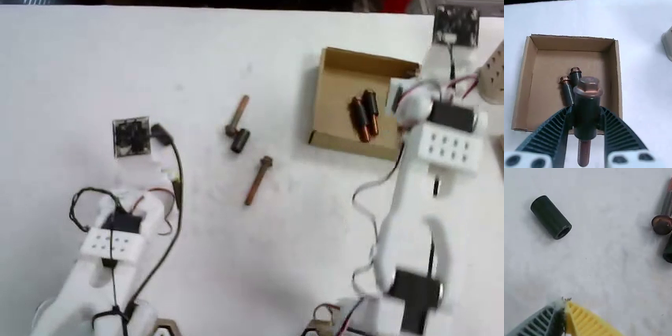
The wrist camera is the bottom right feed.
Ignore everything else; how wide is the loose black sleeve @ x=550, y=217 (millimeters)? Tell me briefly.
I'd put it at 19 mm.
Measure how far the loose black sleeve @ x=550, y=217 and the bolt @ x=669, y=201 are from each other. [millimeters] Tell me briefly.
roughly 116 mm
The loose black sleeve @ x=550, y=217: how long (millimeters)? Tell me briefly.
39 mm.
